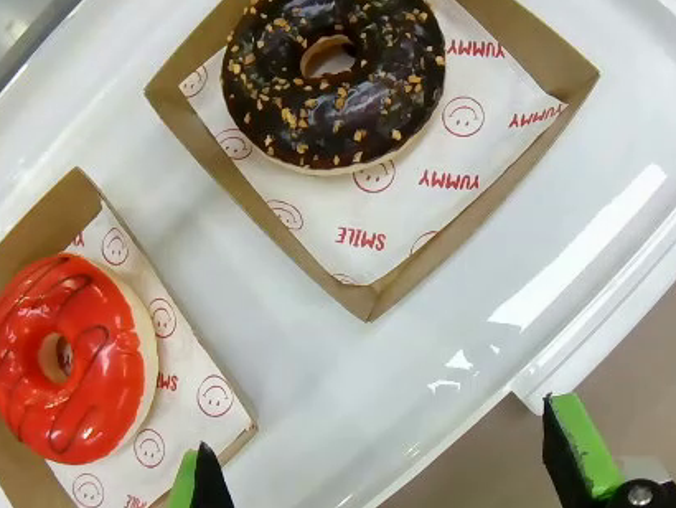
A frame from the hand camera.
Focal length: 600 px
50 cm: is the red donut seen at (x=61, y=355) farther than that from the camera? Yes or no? no
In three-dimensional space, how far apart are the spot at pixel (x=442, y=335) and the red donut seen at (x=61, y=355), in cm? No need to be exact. The distance is about 17 cm.
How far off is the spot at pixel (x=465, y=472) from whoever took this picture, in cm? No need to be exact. The depth is 24 cm.
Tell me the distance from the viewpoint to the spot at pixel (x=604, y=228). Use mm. That's 227 mm.
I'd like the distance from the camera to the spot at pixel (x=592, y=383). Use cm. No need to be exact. The depth is 23 cm.
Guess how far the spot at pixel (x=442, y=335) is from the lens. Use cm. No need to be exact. Roughly 24 cm.
